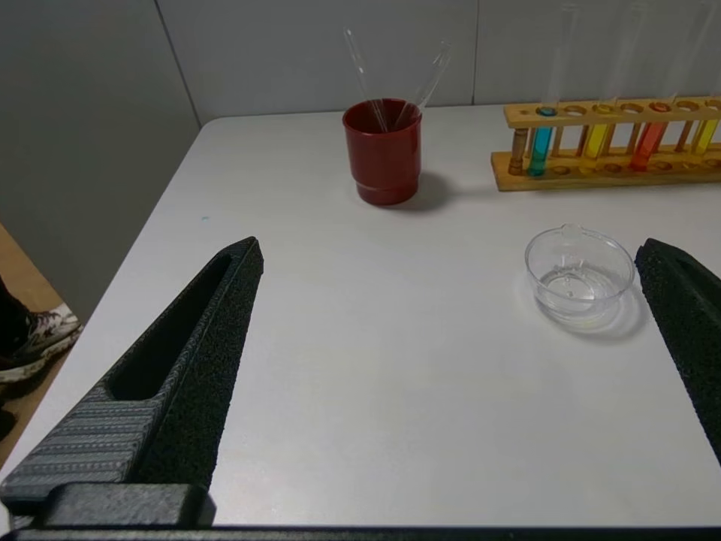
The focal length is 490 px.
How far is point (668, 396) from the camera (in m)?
0.35
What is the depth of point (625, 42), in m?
0.64
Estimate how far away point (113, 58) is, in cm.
65.3
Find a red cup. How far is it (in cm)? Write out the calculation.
Pixel: (383, 152)
Edge pixels: (349, 153), (420, 154)
Span in pixels = √((420 − 349)² + (154 − 153)²) = 71 px
True span ≈ 7.2 cm
Distance from the camera = focal length × true span ÷ span in pixels = 490 × 7.2 ÷ 71 = 49.7 cm
